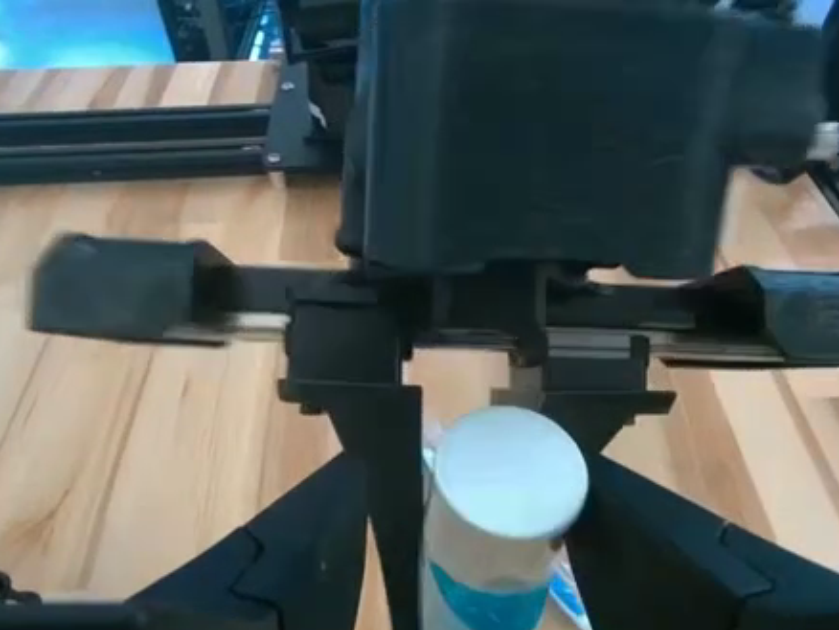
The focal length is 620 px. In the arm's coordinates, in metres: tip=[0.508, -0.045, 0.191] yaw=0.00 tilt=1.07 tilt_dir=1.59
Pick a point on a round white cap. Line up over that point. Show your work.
Round white cap: pixel (508, 462)
Going straight down, the gripper lands at: (469, 459)
Error right in the picture ≈ 0.004 m
Error up in the picture ≈ -0.014 m
Picture right, in the arm's axes = (cos(yaw), sin(yaw)) = (cos(0.00), sin(0.00)) = (1.000, 0.000)
Picture up, in the arm's axes = (-sin(yaw), cos(yaw)) = (0.000, 1.000)
Move = error right * picture right + error up * picture up = 0.004 * (1.000, 0.000) + (-0.014) * (0.000, 1.000) = (0.004, -0.014) m
Goal = tip + move = (0.508, -0.045) + (0.004, -0.014) = (0.512, -0.059) m
Distance to move = sqrt(0.004^2 + (-0.014)^2) = 0.015 m
Lined up before the move (within 0.02 m)? 0.015 < 0.02, so yes
